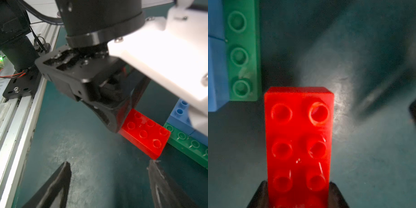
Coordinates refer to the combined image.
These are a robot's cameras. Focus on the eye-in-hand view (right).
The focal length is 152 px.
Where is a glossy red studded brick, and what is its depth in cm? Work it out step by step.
Pixel: (297, 138)
Edge pixels: (266, 153), (330, 153)
Size in the image = 330 − 266 = 64 px
Physical size ≈ 3.6 cm
Distance from the camera = focal length × physical size ÷ size in the image = 152 × 3.6 ÷ 64 = 8.6 cm
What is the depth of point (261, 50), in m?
0.101
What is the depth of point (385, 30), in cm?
10.6
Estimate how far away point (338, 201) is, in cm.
7.5
